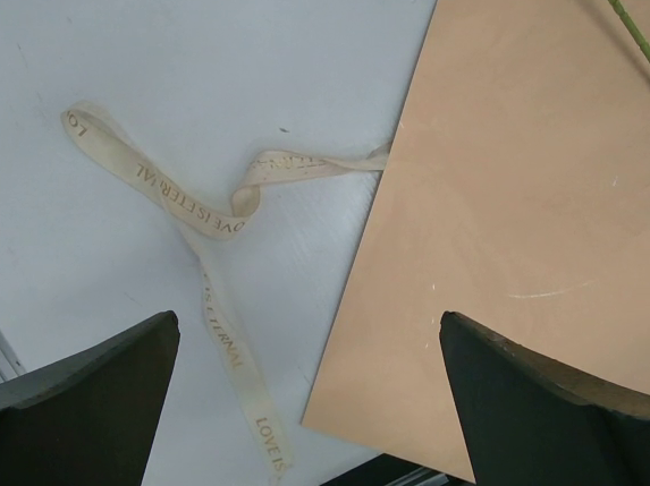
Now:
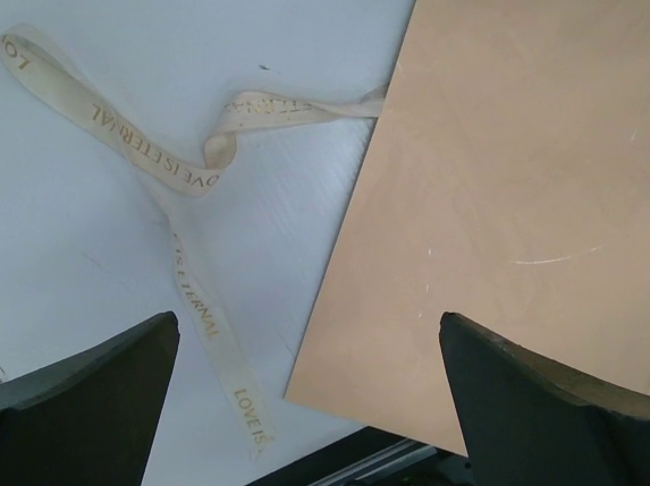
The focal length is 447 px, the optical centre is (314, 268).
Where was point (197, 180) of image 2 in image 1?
[226, 227]
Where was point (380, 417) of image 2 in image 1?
[394, 444]
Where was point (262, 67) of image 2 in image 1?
[282, 130]
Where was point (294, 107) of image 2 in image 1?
[310, 162]
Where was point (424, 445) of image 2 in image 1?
[437, 473]
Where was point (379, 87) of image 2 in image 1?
[384, 145]
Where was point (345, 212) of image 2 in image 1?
[356, 253]
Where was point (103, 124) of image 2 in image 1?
[146, 179]
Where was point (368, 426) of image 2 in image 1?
[383, 453]
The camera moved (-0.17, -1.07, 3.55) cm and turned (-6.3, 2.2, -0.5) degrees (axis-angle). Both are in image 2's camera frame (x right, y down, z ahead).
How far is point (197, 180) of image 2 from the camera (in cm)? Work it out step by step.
Same point in image 1: (226, 227)
Lens distortion: small
With the camera's turn undone = (226, 227) rotated by (6.3, -2.2, 0.5) degrees = (207, 175)
Disparity in x = 207 - 197 = 10 px
Pixels from centre = 207 - 314 = -107 px
Depth = (focal length × move right - pixels from centre × move ahead) / disparity = (447 × (-0.17) - (-107) × 3.55) / 10 = (-75.99 - (-379.85)) / 10 = 303.86 / 10 = 30.4 cm
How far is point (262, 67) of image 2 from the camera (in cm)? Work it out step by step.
Same point in image 1: (282, 130)
Lens distortion: small
With the camera's turn undone = (282, 130) rotated by (6.3, -2.2, 0.5) degrees = (264, 73)
Disparity in y = 73 - 67 = 6 px, too small to triangulate
Depth by eye ≈ 28.9 cm
